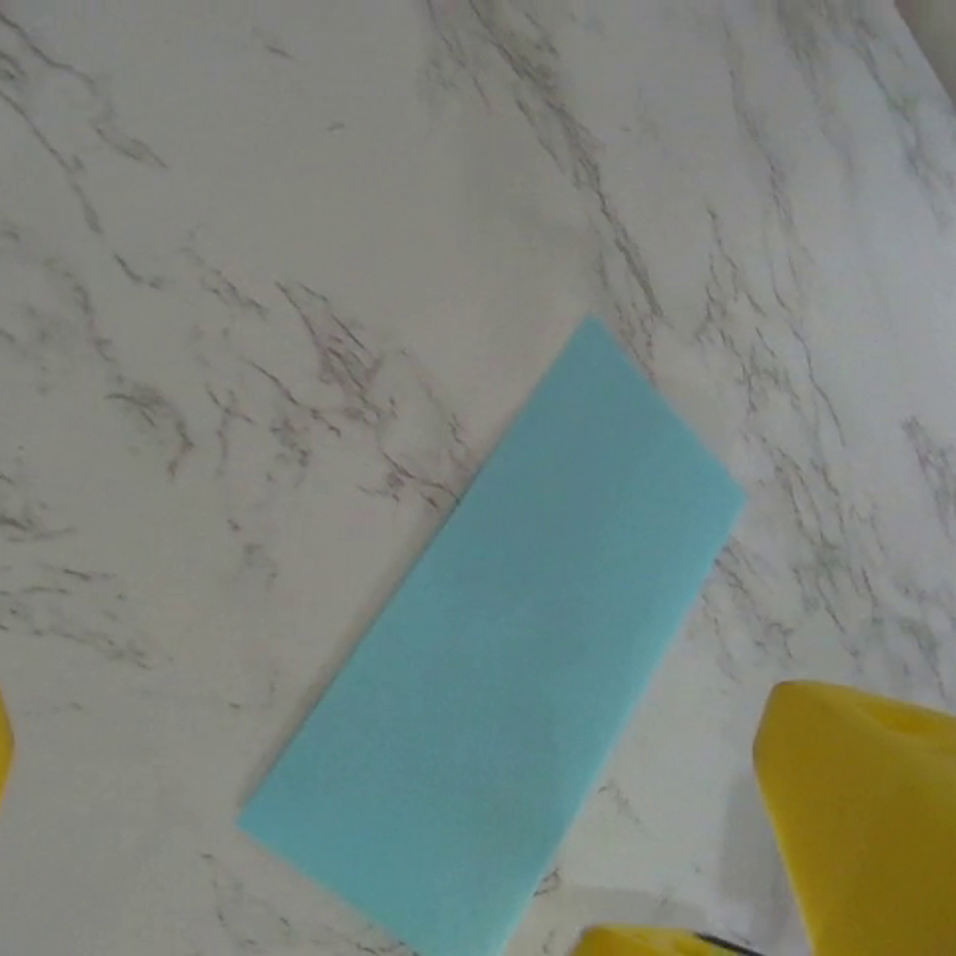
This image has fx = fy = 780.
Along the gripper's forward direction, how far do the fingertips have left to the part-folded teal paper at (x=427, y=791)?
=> 8.6 centimeters
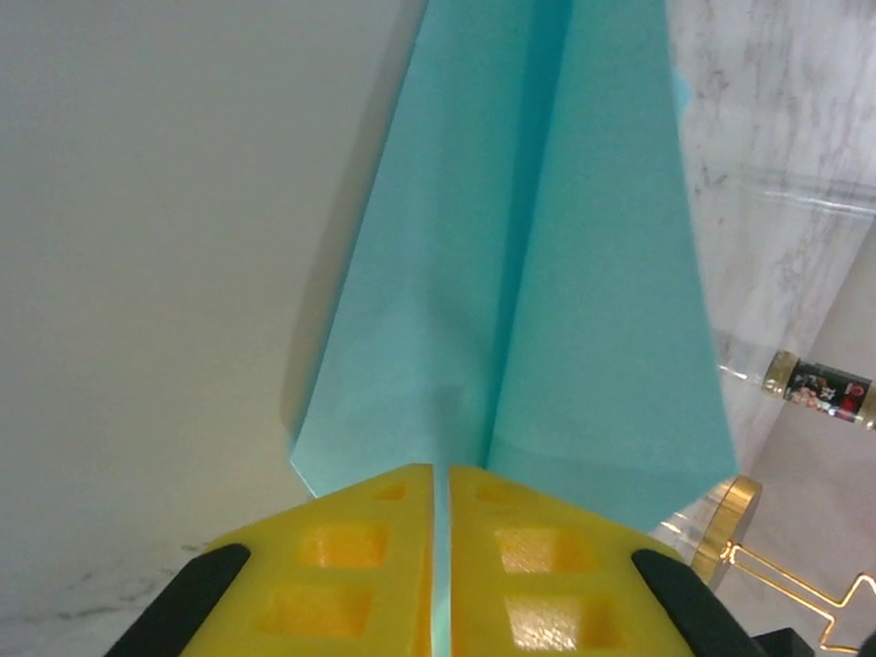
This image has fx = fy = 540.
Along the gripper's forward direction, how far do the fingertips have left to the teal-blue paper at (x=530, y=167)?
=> 4.3 centimeters
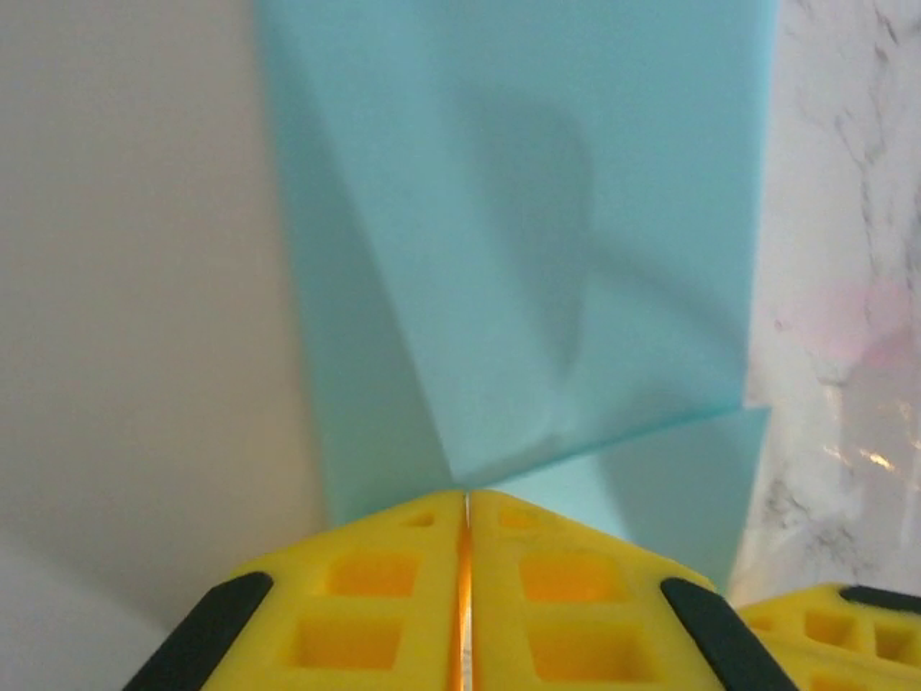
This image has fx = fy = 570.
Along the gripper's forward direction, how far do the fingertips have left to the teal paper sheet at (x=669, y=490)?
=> 2.5 centimeters
